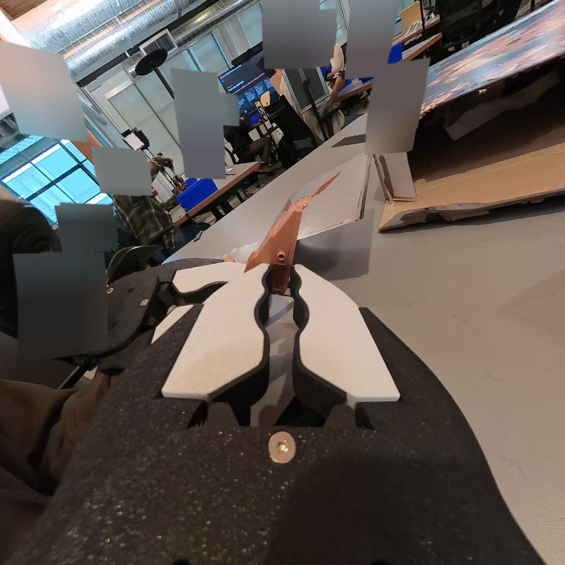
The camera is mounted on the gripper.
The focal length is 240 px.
How far does the camera sit from point <306, 109> in m? Round it.
1.8 metres

How far does the camera sit from point <177, 48> in m? Round it.
4.8 metres

How far does the camera sit from point <453, 254> in m? Round it.
0.2 metres

How far does the camera sit from point <59, 10> in m? Round it.
2.9 metres

How far does the camera sit from point <132, 6> in m? Round it.
3.3 metres

